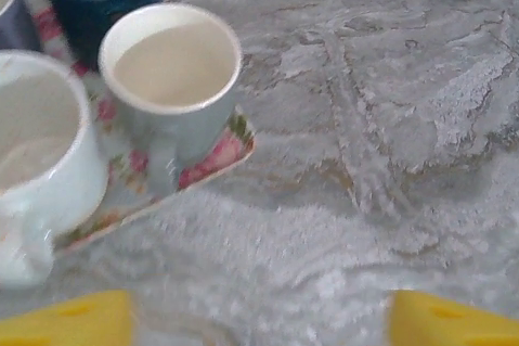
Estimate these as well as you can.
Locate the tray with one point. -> (217,155)
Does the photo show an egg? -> No.
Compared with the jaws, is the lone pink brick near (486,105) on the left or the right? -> I can't spot any lone pink brick.
